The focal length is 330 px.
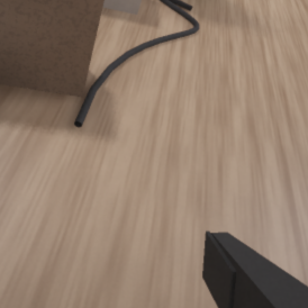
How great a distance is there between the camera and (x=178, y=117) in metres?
0.23

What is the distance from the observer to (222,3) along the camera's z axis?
0.36 metres

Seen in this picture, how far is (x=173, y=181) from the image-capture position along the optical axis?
19.3 centimetres

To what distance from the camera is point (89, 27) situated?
0.17 m

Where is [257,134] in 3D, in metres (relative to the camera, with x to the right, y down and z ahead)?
(0.068, -0.014, 0.242)

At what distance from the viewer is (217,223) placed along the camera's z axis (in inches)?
7.34

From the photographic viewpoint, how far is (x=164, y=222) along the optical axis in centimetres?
17.6

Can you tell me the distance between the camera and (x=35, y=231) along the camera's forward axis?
0.15 m

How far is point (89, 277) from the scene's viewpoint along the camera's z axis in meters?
0.15

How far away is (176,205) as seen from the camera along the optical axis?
18.5 cm

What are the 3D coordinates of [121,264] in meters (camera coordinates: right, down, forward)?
(-0.015, 0.049, 0.155)
